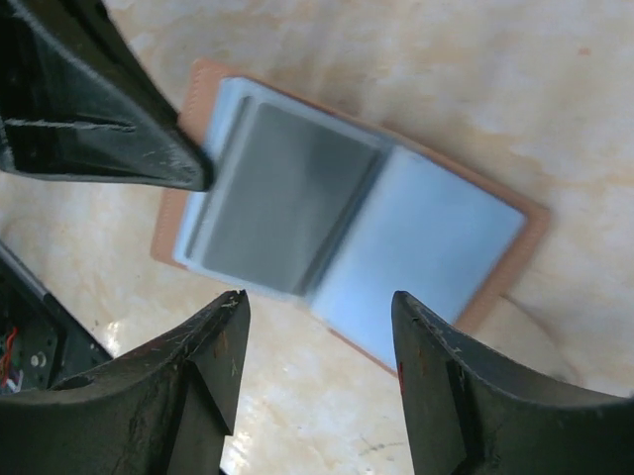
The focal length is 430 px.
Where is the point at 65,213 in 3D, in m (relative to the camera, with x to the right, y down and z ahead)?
(-0.216, -0.021, 0.373)

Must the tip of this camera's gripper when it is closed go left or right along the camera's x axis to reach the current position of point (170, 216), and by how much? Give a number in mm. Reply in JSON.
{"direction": "left", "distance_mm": 67}

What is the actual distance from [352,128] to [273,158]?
0.034 meters

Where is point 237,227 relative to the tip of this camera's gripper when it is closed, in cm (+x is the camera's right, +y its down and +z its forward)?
(-3.5, -2.6, 4.3)

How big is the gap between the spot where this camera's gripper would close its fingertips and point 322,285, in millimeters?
59

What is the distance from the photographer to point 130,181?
0.185 metres

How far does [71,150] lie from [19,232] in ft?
0.977

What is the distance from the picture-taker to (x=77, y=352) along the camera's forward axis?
1.226ft

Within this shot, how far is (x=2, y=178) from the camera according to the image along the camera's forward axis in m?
0.432

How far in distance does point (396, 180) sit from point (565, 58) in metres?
0.083

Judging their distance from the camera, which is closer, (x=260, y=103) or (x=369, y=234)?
(x=260, y=103)

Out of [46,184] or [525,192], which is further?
[46,184]

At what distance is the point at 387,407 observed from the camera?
22.0 cm

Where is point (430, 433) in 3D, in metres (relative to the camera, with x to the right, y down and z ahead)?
(0.026, 0.044, 0.095)

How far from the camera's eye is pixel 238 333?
133 mm

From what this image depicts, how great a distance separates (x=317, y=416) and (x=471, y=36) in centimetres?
21.2

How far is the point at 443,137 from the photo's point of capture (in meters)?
0.197

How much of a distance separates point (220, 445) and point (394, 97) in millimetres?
169

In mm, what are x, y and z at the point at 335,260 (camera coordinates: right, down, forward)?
(9, 11, 201)

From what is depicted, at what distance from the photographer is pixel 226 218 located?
19.0cm

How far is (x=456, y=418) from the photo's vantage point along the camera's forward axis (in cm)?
7.6

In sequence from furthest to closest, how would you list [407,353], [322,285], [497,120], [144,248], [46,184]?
[46,184]
[144,248]
[322,285]
[497,120]
[407,353]

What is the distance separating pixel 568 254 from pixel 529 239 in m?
0.016

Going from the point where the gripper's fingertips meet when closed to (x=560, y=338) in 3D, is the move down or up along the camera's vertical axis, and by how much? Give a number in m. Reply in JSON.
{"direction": "down", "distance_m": 0.021}

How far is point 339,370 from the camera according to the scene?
0.235 meters

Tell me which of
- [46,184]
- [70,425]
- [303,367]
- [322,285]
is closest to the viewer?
[70,425]

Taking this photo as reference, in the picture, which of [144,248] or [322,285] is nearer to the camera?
[322,285]
